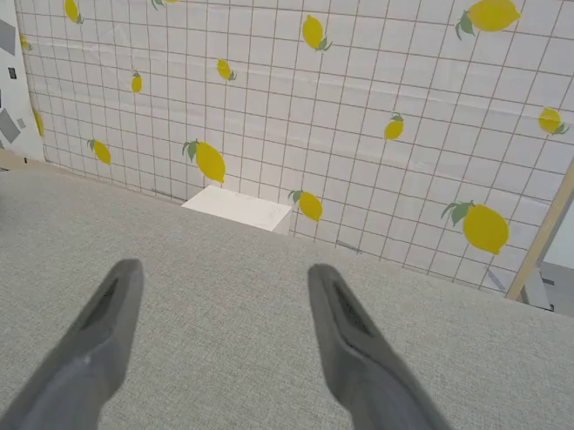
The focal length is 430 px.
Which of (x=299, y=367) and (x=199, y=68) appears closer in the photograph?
(x=299, y=367)

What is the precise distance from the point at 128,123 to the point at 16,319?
86.7 cm

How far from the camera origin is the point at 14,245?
0.36 metres

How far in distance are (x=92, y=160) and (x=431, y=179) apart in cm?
87.7

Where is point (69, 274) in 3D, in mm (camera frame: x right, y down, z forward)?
(-183, 51, 336)

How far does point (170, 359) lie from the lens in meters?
0.27

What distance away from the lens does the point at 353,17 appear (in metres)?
0.81

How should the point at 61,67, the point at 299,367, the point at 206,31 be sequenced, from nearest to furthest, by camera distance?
the point at 299,367
the point at 206,31
the point at 61,67

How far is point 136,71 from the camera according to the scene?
0.99 meters

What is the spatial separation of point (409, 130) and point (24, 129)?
107.9 centimetres

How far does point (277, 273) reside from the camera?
1.261 ft

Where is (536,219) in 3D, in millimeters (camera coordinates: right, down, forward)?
(445, 10, 858)

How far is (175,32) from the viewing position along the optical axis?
3.018 feet

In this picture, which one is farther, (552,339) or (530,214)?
(530,214)

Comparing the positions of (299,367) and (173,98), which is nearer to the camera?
(299,367)

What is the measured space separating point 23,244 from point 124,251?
0.323ft

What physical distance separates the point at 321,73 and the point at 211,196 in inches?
14.41

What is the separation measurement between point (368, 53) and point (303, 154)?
0.762 ft

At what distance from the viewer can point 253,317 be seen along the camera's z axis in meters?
0.32

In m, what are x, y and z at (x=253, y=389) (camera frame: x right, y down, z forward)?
(-0.020, 0.109, 0.263)

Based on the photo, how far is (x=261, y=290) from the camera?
0.36m

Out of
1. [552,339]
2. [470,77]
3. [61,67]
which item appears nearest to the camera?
[552,339]

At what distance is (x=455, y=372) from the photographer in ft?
1.01
